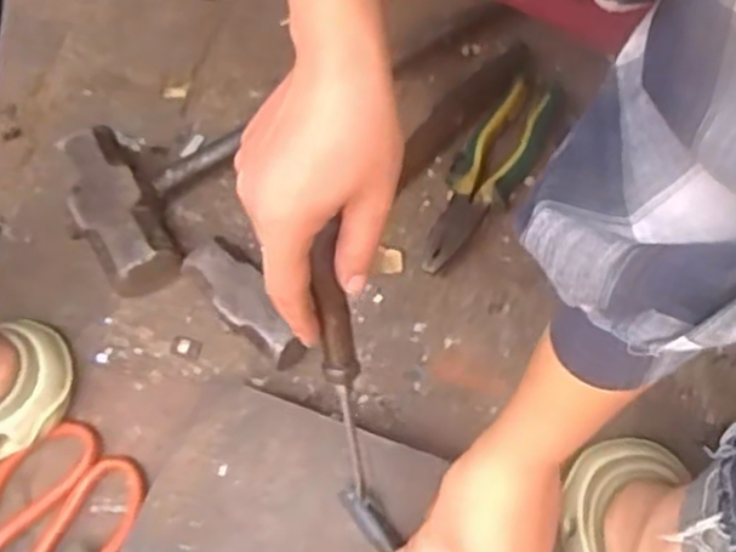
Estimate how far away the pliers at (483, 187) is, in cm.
69.6
